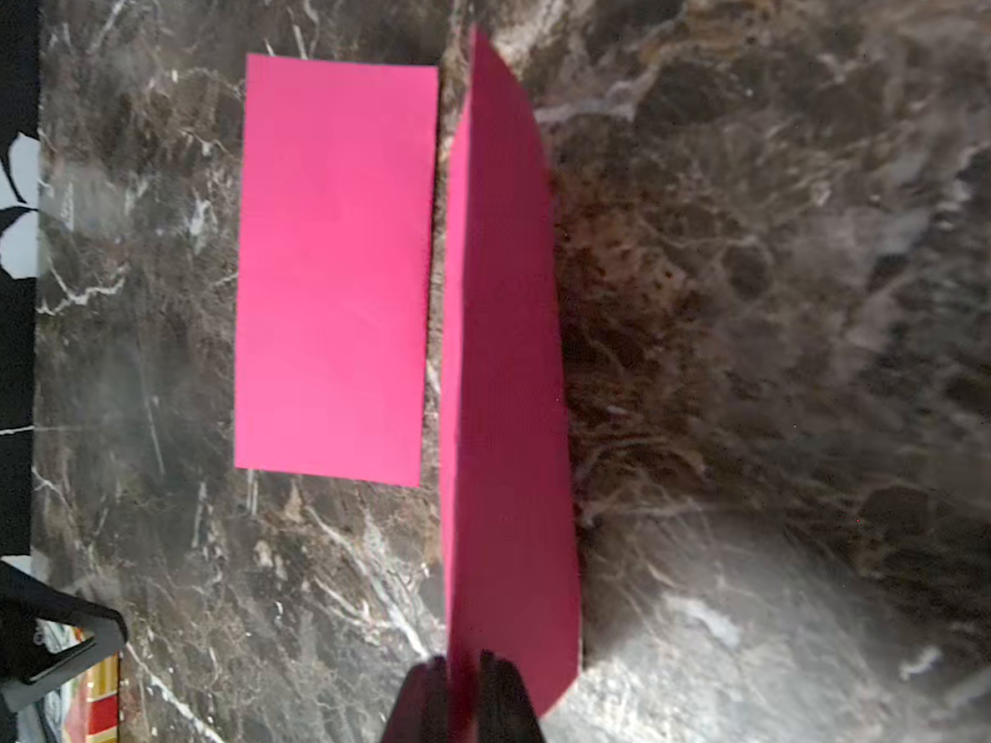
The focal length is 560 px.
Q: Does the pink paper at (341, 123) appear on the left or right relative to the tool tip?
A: Left
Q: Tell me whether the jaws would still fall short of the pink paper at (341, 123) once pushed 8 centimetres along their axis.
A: Yes
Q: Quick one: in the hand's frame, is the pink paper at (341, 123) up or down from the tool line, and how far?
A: 7.2 centimetres up
